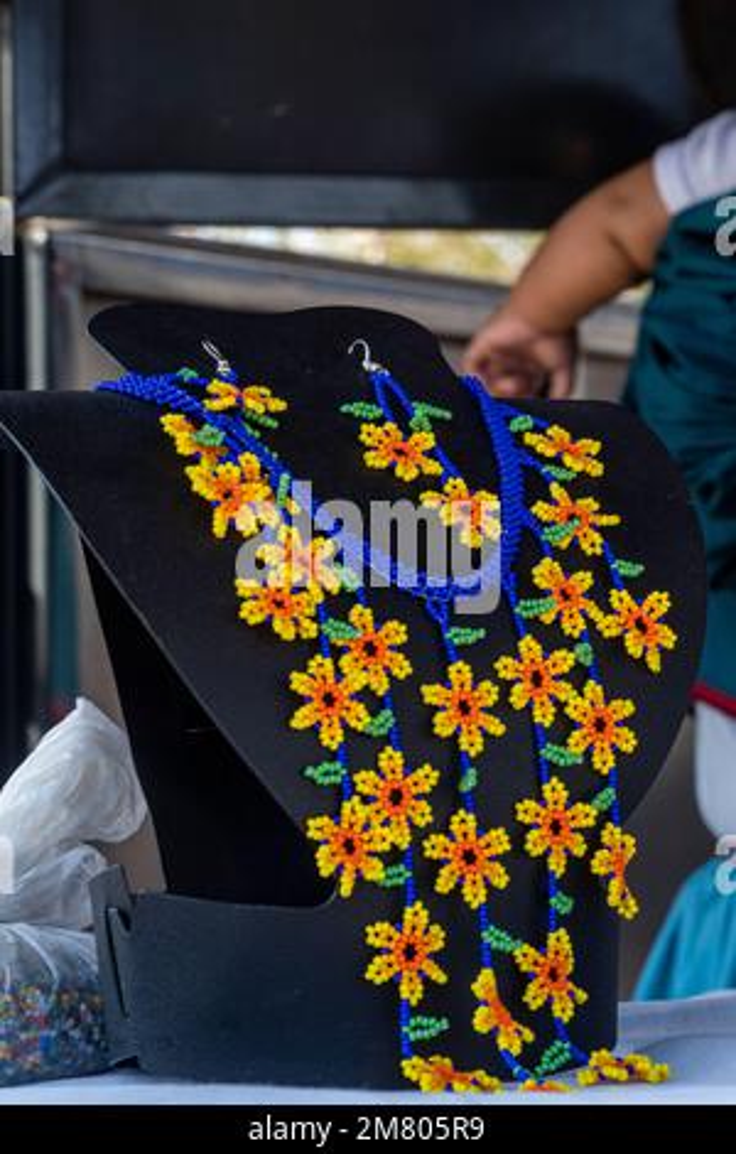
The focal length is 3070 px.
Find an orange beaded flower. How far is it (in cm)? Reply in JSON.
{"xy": [406, 953], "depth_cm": 108.7}
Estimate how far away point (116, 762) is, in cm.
116.0
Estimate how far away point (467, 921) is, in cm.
109.8
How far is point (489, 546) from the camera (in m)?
1.126
